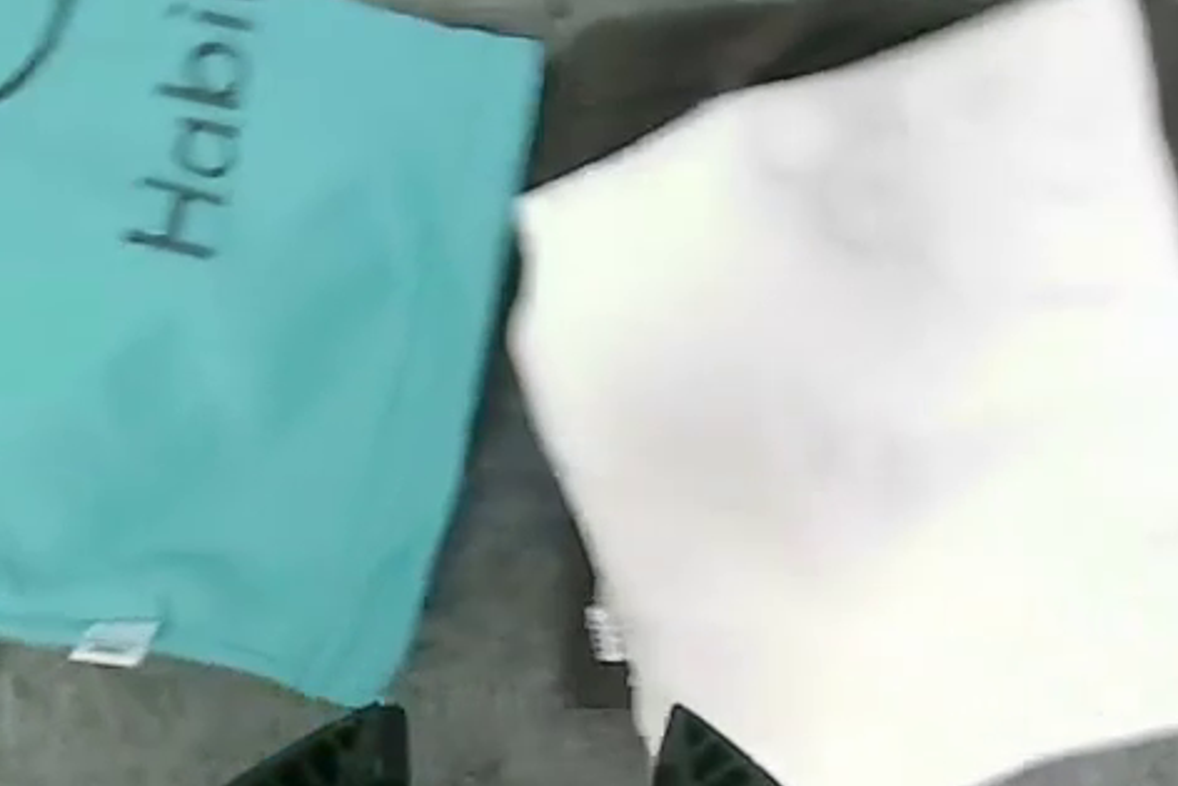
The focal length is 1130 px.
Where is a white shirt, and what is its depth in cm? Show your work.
Location: (889, 435)
Opposite edges: (800, 80), (996, 779)
Size in the image = sqrt((996 - 800)**2 + (779 - 80)**2) = 726 px
Real size ~ 16.0 cm
Distance = focal length * real size / size in the image = 1130 * 16.0 / 726 = 24.9 cm
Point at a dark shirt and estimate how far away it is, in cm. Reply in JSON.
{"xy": [665, 86], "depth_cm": 26.5}
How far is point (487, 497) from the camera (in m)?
0.273
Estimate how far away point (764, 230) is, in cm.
24.4
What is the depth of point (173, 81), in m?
0.253
